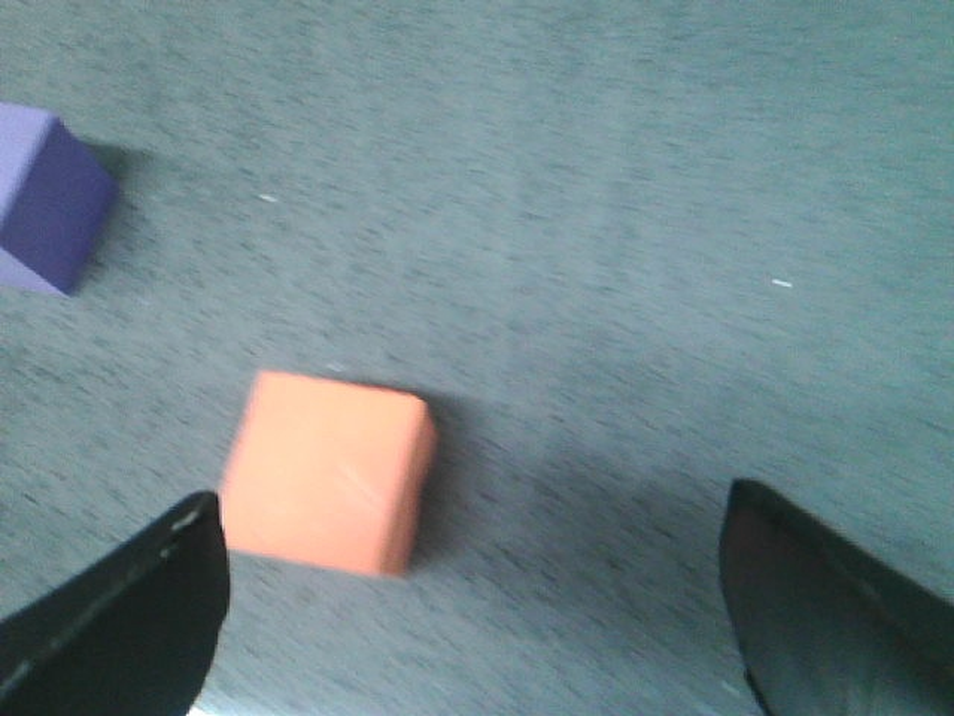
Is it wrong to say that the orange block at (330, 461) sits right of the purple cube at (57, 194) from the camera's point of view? no
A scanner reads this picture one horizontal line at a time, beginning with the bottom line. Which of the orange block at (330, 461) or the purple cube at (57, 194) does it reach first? the orange block
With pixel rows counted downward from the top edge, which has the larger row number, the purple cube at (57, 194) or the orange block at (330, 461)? the orange block
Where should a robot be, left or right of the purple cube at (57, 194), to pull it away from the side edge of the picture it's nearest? right
